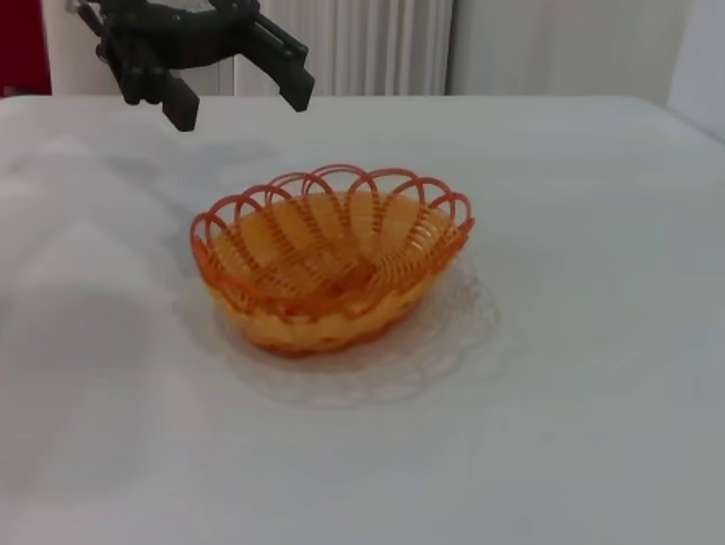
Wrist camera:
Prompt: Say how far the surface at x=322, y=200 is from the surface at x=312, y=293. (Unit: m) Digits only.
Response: 0.063

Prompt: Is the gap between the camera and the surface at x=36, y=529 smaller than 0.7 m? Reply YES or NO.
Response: YES.

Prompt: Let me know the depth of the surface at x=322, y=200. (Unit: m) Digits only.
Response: 0.565

